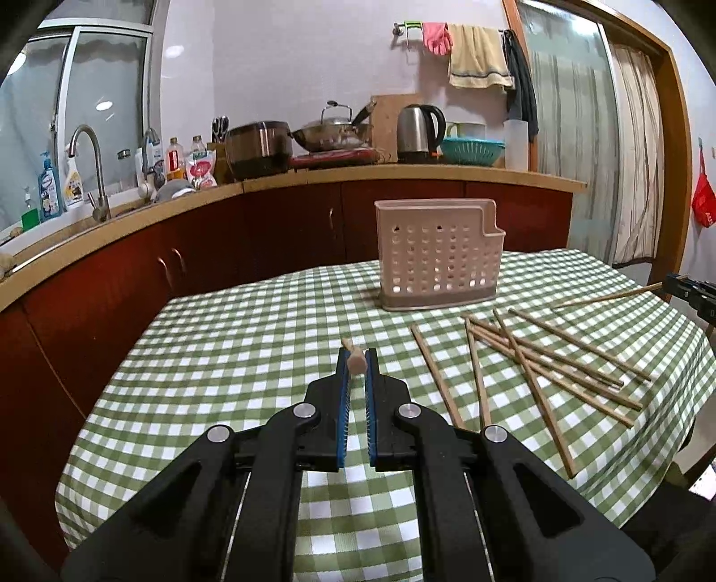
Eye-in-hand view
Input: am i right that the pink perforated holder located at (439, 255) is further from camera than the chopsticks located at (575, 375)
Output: yes
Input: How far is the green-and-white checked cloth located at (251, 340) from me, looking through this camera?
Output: 0.344m
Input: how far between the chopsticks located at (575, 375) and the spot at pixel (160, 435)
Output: 0.437m
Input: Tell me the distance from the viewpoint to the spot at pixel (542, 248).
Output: 0.727m
